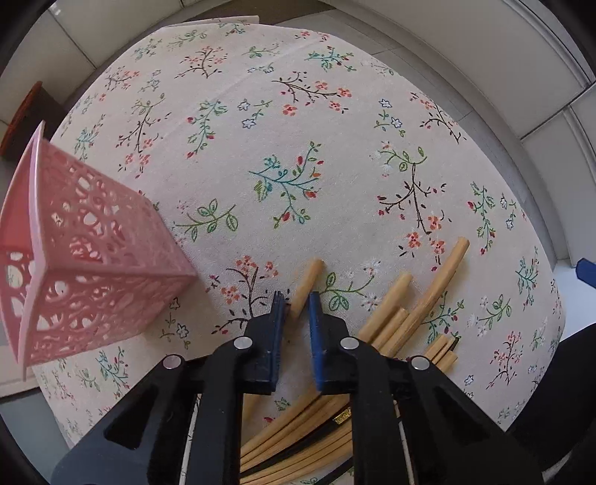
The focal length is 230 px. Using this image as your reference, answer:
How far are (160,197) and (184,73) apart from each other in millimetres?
129

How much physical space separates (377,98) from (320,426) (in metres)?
0.241

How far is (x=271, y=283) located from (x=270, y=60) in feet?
0.606

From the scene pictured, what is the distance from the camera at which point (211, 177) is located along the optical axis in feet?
0.454

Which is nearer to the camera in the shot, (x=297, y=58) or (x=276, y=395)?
(x=276, y=395)

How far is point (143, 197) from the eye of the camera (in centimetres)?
12.4

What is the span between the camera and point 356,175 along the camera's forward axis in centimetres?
13.7

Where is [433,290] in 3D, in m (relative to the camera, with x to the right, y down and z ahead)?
(0.083, 0.028, 0.121)

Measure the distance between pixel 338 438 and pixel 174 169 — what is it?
21.9 centimetres

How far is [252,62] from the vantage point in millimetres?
153

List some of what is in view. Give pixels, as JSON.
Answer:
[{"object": "pink lattice utensil holder", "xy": [92, 262]}]

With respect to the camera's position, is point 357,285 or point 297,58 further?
point 297,58

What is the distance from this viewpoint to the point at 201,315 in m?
0.128

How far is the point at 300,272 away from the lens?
13.1 centimetres

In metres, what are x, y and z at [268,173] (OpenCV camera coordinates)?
(-0.018, -0.044, 0.138)

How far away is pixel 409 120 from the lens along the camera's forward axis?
0.143m

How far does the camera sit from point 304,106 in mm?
144
